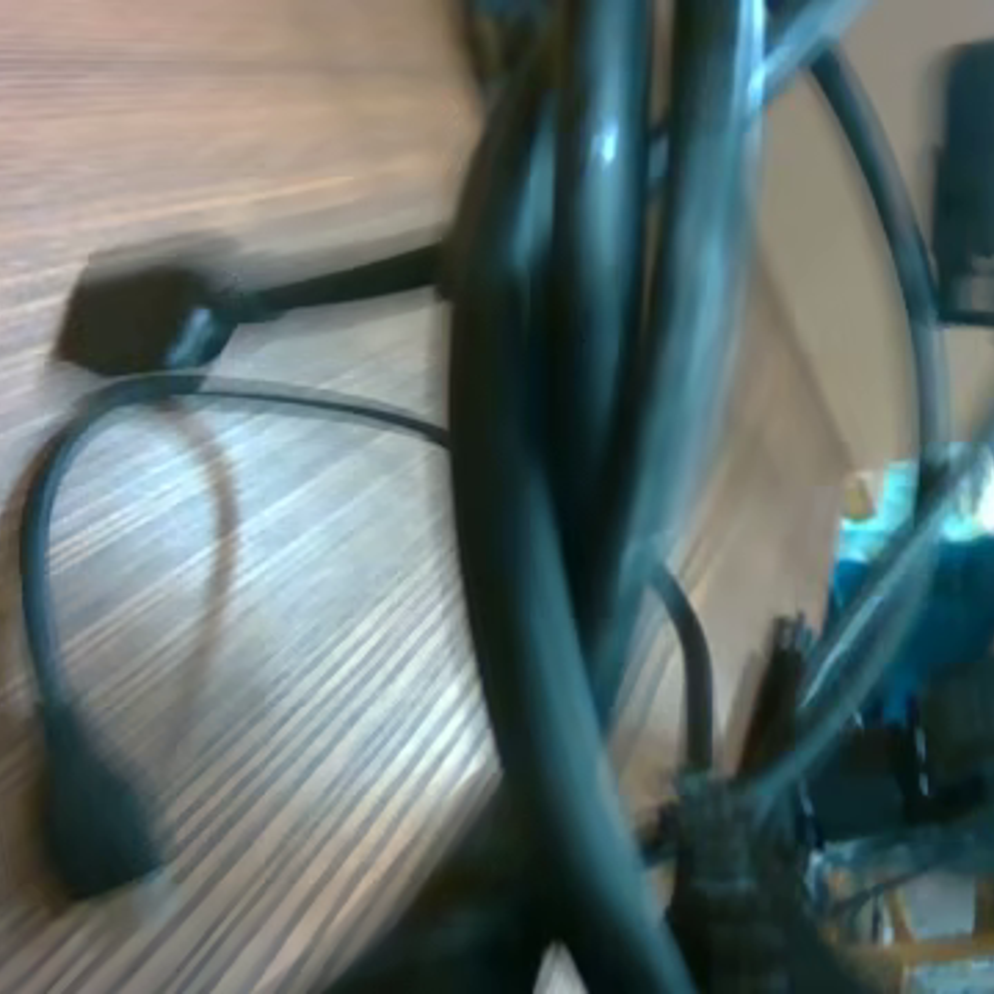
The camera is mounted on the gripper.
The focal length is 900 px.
The object referred to as the small plug at (100, 843) is roughly 42mm long.
The small plug at (100, 843) lies at roughly 198mm from the camera.
